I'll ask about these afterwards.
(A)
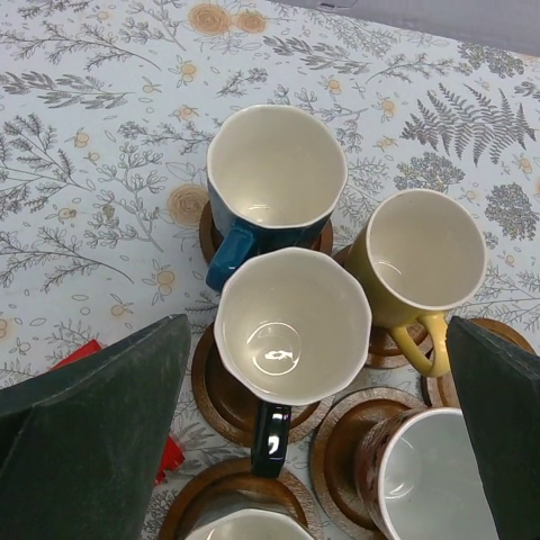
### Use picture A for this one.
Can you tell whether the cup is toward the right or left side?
right

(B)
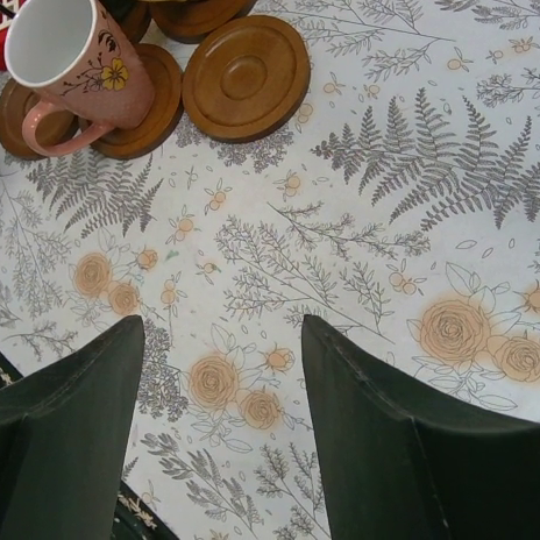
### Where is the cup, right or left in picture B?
left

